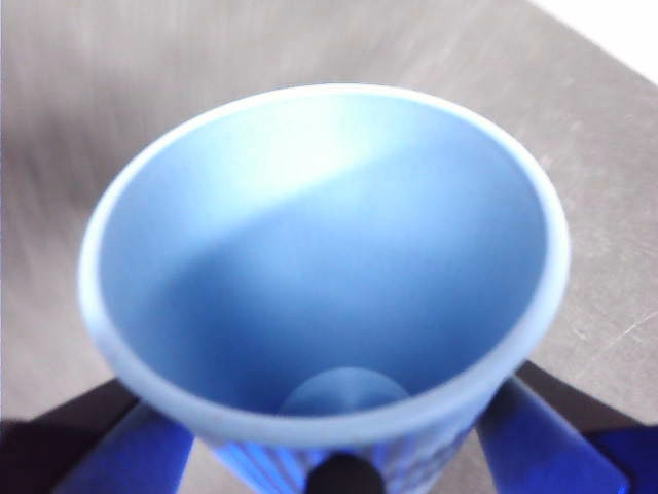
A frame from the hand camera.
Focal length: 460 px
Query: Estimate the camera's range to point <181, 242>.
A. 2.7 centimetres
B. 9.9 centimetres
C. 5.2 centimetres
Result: B. 9.9 centimetres
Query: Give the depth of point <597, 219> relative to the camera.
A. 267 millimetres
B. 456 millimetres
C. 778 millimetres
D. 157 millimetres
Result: B. 456 millimetres
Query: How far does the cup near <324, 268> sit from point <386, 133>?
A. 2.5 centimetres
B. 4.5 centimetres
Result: B. 4.5 centimetres
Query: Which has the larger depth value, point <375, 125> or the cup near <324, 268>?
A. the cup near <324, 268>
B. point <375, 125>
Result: A. the cup near <324, 268>
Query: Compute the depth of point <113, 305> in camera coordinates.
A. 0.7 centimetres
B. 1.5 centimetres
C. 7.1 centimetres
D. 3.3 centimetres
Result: C. 7.1 centimetres
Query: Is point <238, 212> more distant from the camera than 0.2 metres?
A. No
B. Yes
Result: A. No
